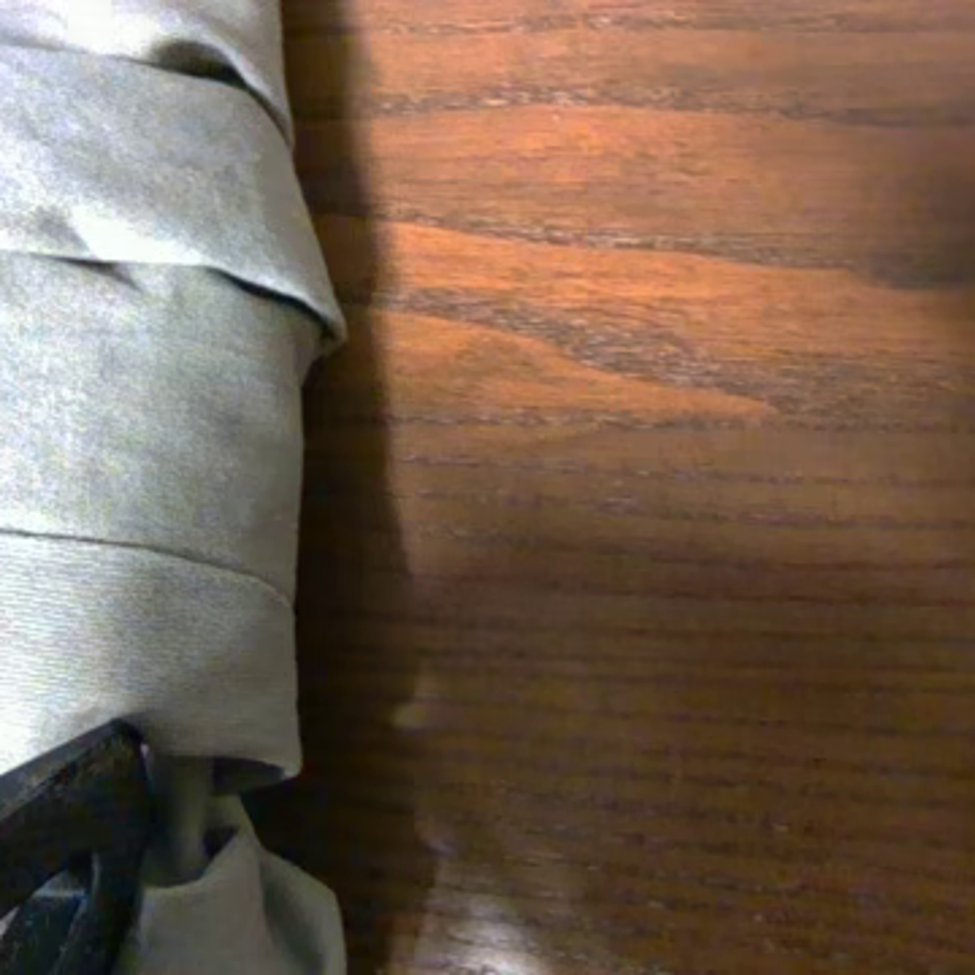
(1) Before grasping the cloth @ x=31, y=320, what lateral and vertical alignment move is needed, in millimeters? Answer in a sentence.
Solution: To point right at the cloth @ x=31, y=320, I need to shift 71 mm to the left and 44 mm up.
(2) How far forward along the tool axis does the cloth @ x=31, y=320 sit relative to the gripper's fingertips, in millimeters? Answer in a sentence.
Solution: In the gripper's forward direction, the gap from the tips to the cloth @ x=31, y=320 measures 38 mm.
